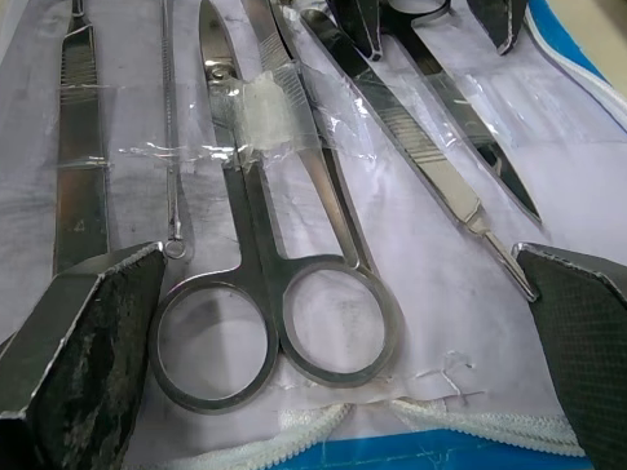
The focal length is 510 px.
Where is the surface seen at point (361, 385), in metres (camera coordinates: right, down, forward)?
(0.008, 0.026, 0.088)

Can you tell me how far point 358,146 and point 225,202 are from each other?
0.116 ft

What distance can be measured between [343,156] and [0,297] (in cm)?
7.8

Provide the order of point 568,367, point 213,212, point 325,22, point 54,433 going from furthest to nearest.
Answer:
1. point 325,22
2. point 213,212
3. point 568,367
4. point 54,433

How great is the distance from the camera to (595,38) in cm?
17.1

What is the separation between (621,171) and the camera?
4.90 inches

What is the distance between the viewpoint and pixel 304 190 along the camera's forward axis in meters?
0.12

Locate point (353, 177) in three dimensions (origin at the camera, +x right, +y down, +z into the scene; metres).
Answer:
(0.009, -0.013, 0.117)

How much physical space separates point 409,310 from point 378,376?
15 mm

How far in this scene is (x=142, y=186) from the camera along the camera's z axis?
111 mm

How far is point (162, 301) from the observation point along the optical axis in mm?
95

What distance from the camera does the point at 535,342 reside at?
0.10 metres

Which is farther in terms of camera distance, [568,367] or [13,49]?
[13,49]

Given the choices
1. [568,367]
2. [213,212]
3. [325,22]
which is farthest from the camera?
[325,22]

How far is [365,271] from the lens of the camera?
0.10 m

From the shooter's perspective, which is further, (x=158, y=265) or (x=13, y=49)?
(x=13, y=49)

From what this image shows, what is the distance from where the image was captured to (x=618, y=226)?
0.11 metres

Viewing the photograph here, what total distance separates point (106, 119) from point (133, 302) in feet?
0.20

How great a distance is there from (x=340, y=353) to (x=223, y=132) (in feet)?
0.20

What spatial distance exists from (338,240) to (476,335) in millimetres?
33

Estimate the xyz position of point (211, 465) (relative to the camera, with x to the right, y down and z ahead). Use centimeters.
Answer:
(-1.6, 3.6, 8.0)

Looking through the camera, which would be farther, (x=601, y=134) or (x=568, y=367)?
(x=601, y=134)

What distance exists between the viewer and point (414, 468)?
83 millimetres
